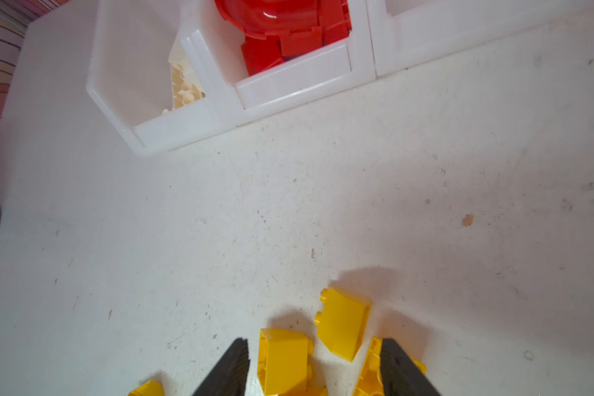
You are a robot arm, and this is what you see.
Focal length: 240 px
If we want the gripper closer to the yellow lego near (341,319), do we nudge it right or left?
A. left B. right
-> B
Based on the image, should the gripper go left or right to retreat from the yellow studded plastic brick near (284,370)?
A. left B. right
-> B
